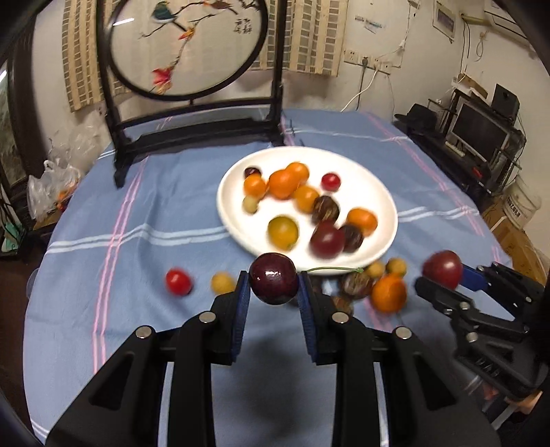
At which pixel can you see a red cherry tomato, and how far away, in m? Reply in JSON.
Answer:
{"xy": [178, 281], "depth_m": 0.197}

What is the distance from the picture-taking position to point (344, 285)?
0.700 ft

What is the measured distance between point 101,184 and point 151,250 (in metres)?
0.245

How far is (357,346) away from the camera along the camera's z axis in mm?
56

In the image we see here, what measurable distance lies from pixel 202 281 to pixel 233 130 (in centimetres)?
31.4

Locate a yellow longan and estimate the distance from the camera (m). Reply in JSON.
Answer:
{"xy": [222, 283], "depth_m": 0.204}

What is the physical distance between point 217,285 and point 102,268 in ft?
0.568

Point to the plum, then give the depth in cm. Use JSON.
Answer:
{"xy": [442, 269], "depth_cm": 11.4}

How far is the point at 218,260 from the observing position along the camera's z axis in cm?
24.3

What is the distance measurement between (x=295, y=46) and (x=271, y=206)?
2.705ft

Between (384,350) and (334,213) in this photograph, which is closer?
(384,350)

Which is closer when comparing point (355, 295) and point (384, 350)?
point (384, 350)

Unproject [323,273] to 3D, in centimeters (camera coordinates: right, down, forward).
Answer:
(5.1, 4.8, 20.0)

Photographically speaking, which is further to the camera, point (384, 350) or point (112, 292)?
point (112, 292)

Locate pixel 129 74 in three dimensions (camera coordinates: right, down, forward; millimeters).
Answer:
(-249, -264, 231)

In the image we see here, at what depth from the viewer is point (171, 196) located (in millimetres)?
312

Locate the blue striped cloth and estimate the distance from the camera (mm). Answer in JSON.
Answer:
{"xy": [138, 309], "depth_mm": 185}

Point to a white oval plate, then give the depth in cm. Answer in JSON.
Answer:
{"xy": [378, 186], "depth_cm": 30.9}

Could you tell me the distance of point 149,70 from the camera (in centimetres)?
24.7

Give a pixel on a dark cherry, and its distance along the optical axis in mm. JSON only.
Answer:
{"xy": [274, 277], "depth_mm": 108}

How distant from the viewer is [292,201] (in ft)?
1.011

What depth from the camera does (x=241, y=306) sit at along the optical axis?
8.6 centimetres

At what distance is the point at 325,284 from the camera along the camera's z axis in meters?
0.229
